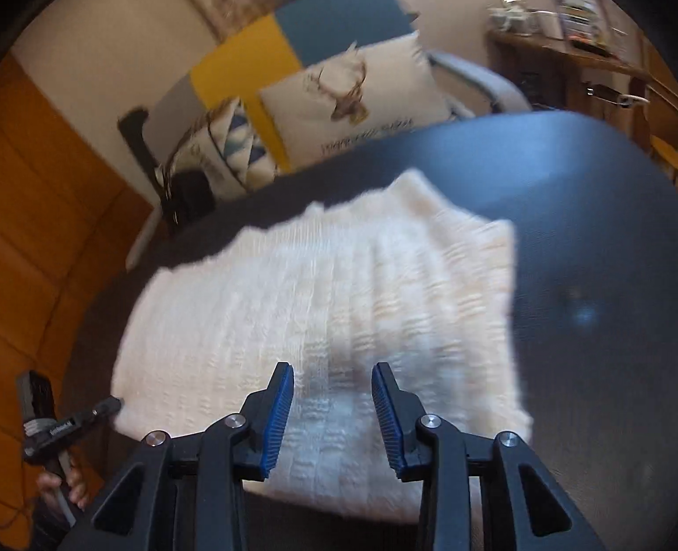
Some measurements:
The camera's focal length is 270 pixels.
**Depth to the surface at <137, 148>, please. Answer in centimetres.**
92.8cm

**Depth to the surface at <172, 229>, please. Answer in centimetres.**
91.1cm

**Depth to the surface at <181, 275>, please. Answer in centimetres.**
34.0cm

**Depth to the surface at <116, 222>, please. Answer in centimetres.**
114.6cm

